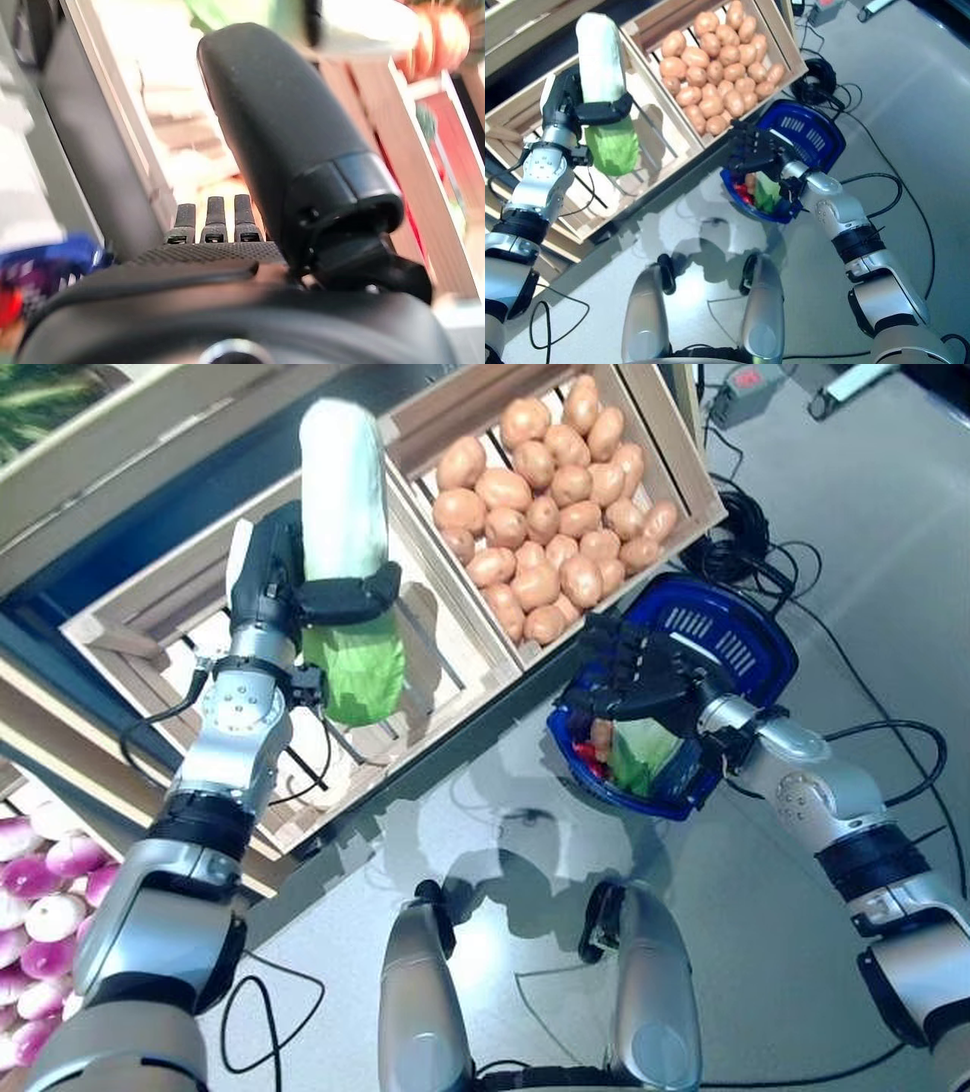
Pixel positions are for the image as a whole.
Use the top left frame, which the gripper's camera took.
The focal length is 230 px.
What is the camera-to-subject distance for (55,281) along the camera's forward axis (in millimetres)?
338

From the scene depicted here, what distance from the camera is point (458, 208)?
2.121ft

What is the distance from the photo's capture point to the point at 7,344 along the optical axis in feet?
1.12

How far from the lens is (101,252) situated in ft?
1.13

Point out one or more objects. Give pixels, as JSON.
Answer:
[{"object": "basket", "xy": [46, 257]}]

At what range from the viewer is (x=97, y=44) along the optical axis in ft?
1.12

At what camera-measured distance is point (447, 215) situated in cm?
39.1
